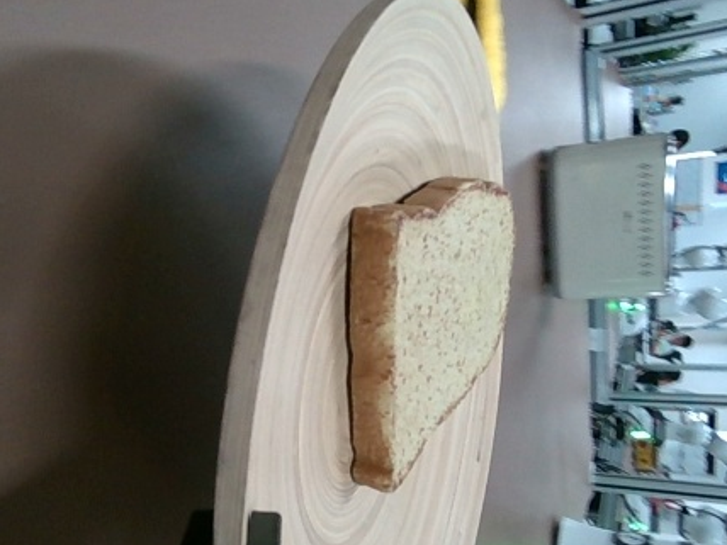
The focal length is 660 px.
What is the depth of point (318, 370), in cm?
22.4
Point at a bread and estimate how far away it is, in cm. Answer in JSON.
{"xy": [430, 321], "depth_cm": 26.9}
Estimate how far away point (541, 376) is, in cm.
101.8
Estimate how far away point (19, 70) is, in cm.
19.5
